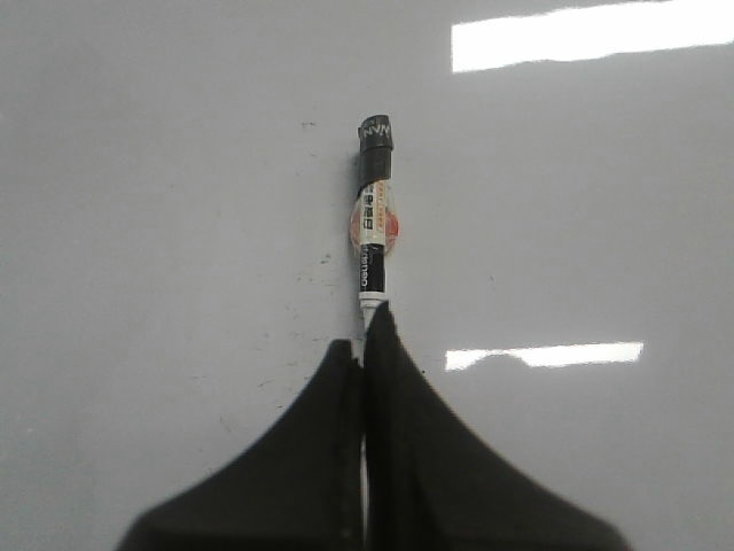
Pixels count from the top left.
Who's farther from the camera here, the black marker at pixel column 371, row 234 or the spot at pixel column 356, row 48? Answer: The spot at pixel column 356, row 48
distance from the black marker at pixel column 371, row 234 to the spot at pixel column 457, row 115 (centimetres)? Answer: 10.6 centimetres
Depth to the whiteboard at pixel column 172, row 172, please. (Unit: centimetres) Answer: 37.1 centimetres
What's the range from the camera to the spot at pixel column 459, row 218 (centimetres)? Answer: 35.1 centimetres
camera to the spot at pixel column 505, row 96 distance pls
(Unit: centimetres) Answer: 36.9 centimetres
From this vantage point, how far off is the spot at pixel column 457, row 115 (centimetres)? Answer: 36.8 centimetres
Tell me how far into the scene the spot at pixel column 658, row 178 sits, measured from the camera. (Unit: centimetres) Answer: 34.9 centimetres
